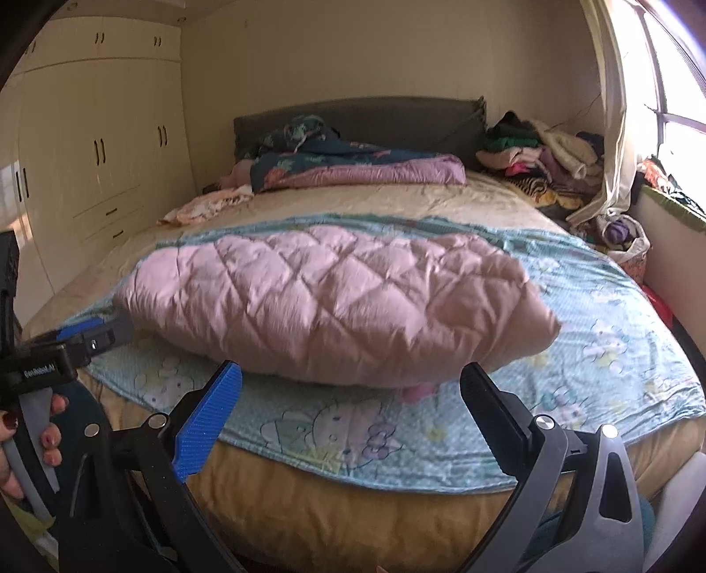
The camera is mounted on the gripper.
> Give the depth of the spot at (512, 214) relative to the camera. [centimetres] No need to be exact.
81
> Tell me which of the spot at (474, 369) and the spot at (475, 492) sits nearer to the lens.
spot at (474, 369)
> Does the gap between the lens and the spot at (185, 303) exceed 70 cm?
No.
> Guess how far the spot at (398, 125) is from the lens. [centimetres] No need to be exact.
181
> How far do you reckon the spot at (185, 303) is from the spot at (398, 125) (centimetres)? No need to be exact.
208
> Judge whether the spot at (241, 291) lies more than 40 cm away from the camera.
No.
> Give me the depth of the spot at (322, 220). [centimetres] No need to be exact.
75
